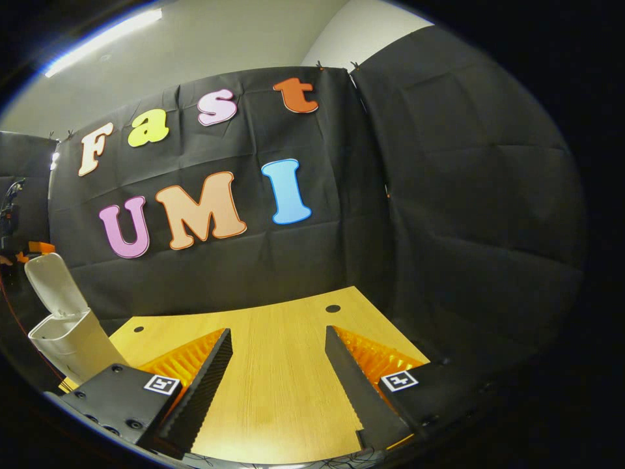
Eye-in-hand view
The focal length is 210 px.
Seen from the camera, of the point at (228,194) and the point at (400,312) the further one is the point at (400,312).
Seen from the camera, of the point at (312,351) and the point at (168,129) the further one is the point at (168,129).
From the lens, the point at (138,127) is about 757mm away.
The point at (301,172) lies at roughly 991mm from the camera.
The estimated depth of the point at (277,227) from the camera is 982mm.
